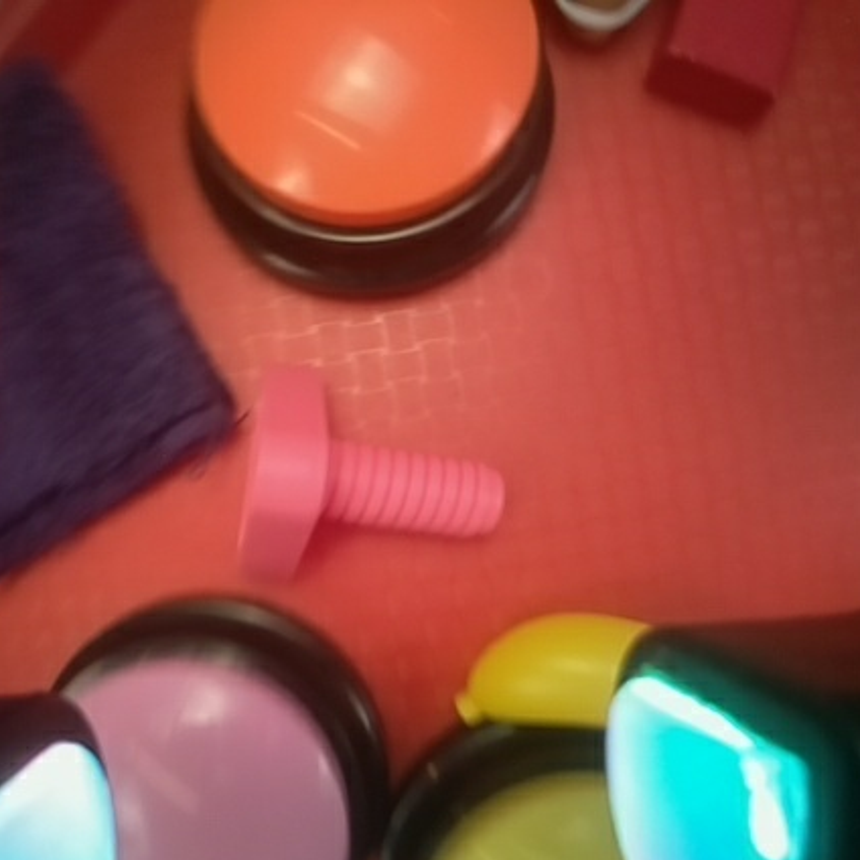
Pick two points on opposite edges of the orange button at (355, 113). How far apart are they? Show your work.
Actual size ≈ 6.4 cm
Endpoints: (201, 113), (524, 113)
Apparent size = 524 - 201 = 323 px
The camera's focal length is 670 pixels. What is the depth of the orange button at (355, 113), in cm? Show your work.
Distance from the camera = focal length · actual size / apparent size = 670 · 6.4 / 323 = 13.3 cm
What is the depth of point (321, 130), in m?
0.129
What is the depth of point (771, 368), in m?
0.162
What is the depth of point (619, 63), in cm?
16.1
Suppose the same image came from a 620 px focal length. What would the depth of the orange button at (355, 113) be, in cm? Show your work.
Distance from the camera = focal length · actual size / apparent size = 620 · 6.4 / 323 = 12.3 cm
